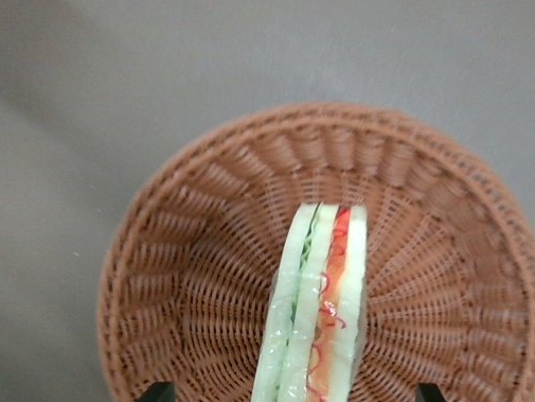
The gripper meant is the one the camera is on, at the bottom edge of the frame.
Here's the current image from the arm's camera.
With respect to the gripper tips, the lateral displacement of the basket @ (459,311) is 11.0 cm right.
Along where the gripper points, the separation between its tips and the basket is 14.1 cm.
